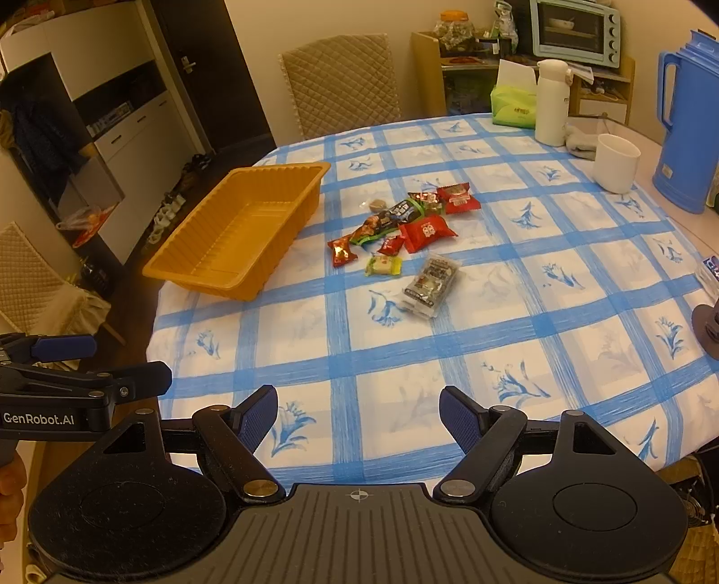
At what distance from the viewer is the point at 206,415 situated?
8.5 centimetres

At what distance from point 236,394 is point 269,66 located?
4.707ft

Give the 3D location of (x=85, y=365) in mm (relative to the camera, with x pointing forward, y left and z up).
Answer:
(1404, 1539, -306)

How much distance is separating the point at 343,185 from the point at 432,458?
457 millimetres

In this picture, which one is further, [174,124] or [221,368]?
[174,124]

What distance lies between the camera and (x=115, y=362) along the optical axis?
142.7 centimetres

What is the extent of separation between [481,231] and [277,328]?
290 mm

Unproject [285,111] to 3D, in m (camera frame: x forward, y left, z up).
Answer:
(1.331, 0.342, 0.922)

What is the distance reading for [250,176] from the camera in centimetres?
54.4

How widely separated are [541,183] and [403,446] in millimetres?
459

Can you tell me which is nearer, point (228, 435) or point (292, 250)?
point (228, 435)

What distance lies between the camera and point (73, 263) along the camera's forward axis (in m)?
1.600

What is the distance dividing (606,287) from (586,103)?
3.815ft

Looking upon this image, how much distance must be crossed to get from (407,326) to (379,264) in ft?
0.297

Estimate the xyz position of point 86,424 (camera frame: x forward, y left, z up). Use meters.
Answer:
(0.094, 0.108, -0.045)

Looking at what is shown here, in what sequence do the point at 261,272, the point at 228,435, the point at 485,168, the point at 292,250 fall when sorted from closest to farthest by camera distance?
the point at 228,435
the point at 261,272
the point at 292,250
the point at 485,168

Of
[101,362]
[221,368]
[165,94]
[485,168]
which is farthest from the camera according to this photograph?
[165,94]

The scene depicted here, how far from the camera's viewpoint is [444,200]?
0.456 metres

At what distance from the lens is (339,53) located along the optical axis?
0.994m

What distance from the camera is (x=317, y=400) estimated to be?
0.321 m

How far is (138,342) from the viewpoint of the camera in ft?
4.872

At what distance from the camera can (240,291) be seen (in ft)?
1.282

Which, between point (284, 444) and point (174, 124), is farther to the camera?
point (174, 124)
